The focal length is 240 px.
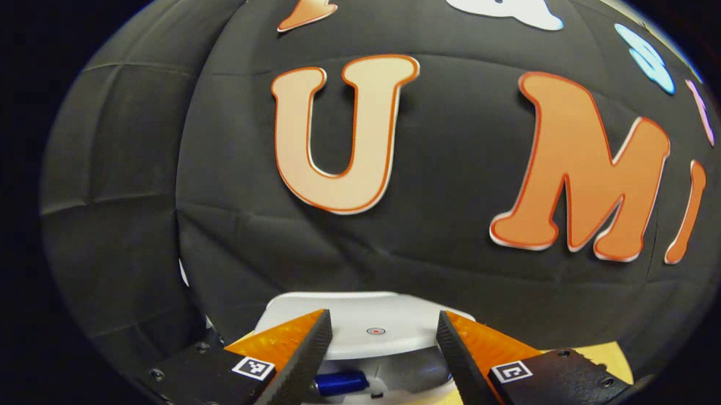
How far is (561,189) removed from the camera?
22.5cm

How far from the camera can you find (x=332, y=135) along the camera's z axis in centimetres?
37.3

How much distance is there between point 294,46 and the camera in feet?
1.26

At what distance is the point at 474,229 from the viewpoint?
29.8 cm

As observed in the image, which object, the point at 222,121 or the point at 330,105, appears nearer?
the point at 330,105

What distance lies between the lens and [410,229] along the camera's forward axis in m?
0.34

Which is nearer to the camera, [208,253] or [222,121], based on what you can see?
[222,121]

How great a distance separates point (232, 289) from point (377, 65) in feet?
2.48

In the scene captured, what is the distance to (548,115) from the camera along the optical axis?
212 millimetres

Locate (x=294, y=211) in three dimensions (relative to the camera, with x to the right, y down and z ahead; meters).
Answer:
(-0.131, 0.020, 0.453)

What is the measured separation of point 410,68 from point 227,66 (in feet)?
1.73

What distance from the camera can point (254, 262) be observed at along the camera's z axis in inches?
21.34

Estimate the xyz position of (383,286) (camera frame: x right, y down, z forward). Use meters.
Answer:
(0.040, 0.174, 0.398)

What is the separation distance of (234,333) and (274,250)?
1.876 feet

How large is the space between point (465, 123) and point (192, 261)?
83.7 cm

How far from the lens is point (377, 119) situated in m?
0.32

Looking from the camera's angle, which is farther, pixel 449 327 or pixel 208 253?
pixel 208 253
